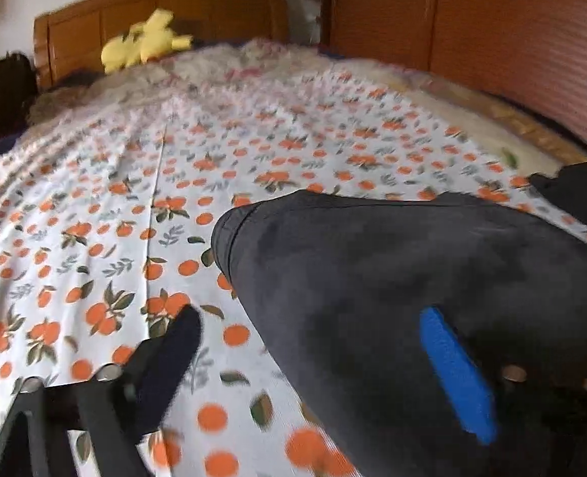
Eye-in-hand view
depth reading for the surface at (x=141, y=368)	0.077 metres.
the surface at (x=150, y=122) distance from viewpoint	0.654 metres.
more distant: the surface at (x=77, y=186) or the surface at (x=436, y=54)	The surface at (x=436, y=54).
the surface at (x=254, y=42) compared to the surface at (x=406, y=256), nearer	The surface at (x=406, y=256).
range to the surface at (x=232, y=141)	0.515 metres.
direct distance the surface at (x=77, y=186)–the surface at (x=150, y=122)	0.301 metres.
